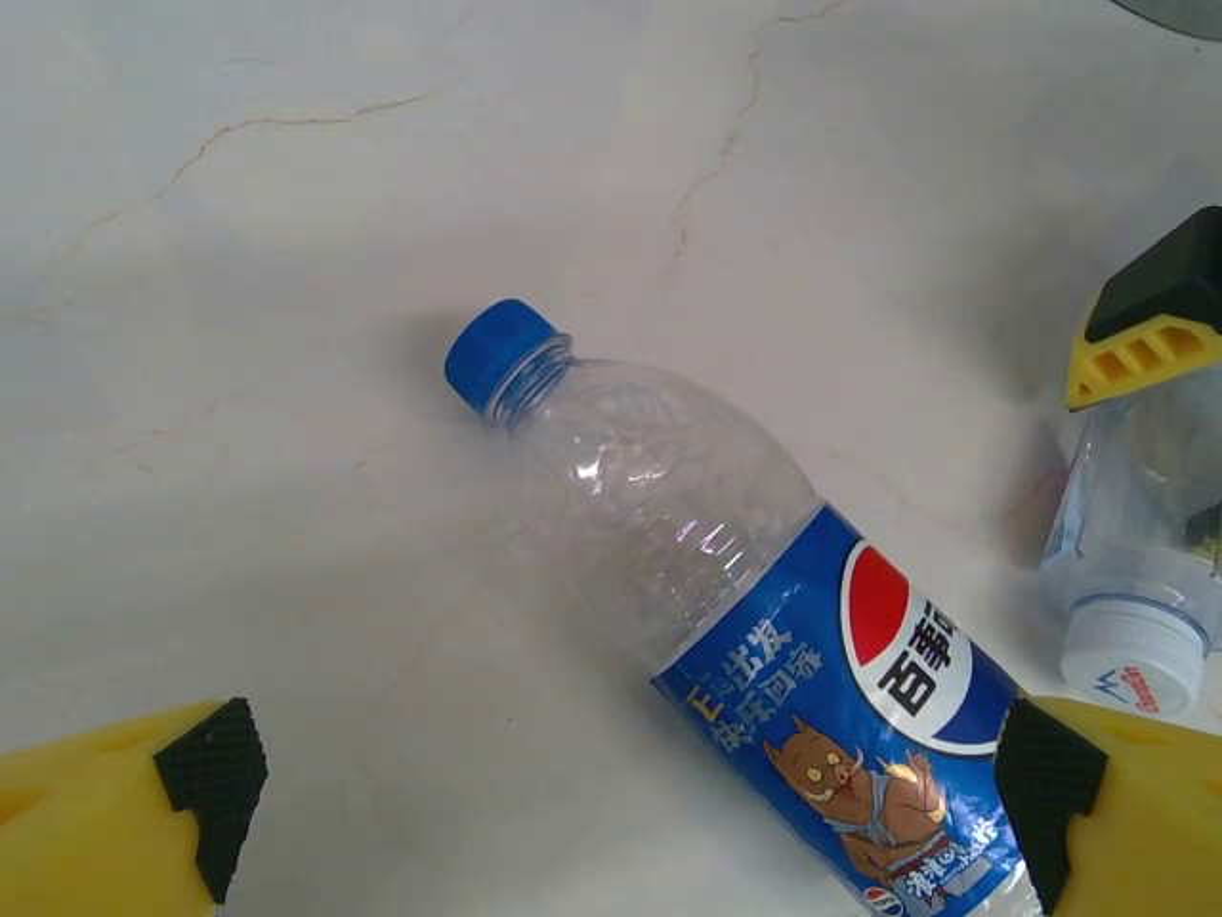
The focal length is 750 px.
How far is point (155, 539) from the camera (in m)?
0.184
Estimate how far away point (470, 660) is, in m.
0.190
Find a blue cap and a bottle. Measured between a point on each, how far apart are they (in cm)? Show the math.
Blue cap: at (506, 333), depth ≈ 18.7 cm
Bottle: at (795, 648), depth ≈ 16.0 cm
Gap across the image ≈ 9.7 cm
Depth gap = 18.7 - 16.0 = 2.7 cm
Straight-line distance = √(gap across the image² + depth gap²) = √(9.7² + 2.7²) = 10.1 cm
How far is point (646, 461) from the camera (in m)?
0.183
